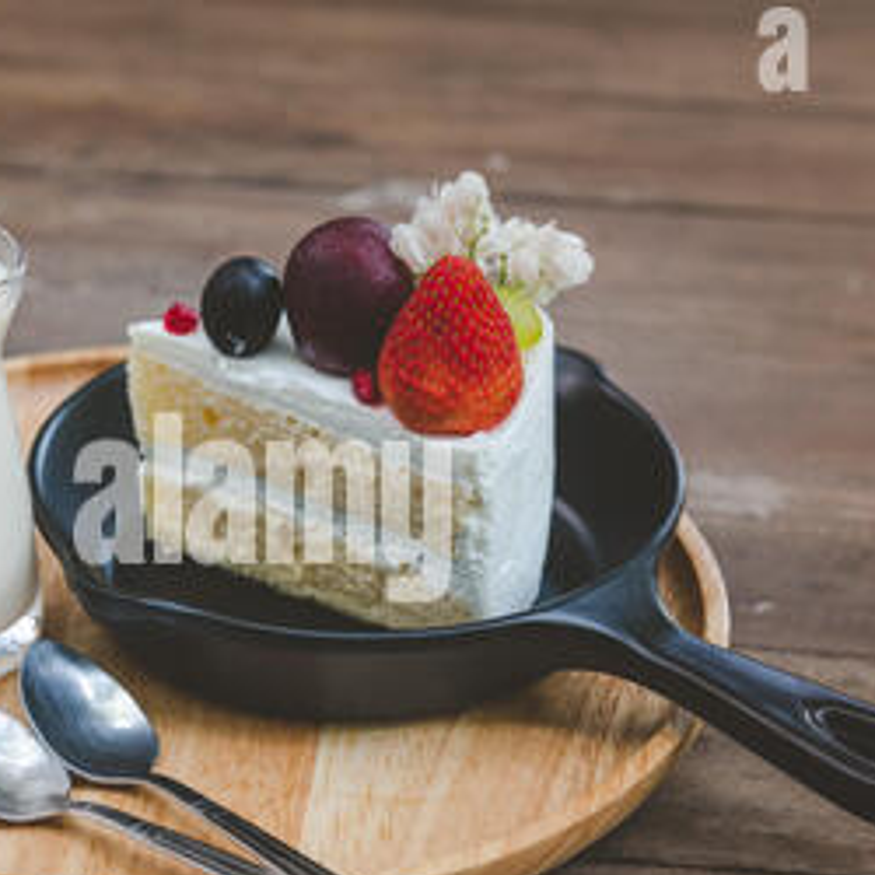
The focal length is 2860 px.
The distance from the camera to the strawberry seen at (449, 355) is 0.656 m.
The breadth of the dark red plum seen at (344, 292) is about 0.037 m.
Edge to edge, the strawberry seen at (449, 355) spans 0.031 m.
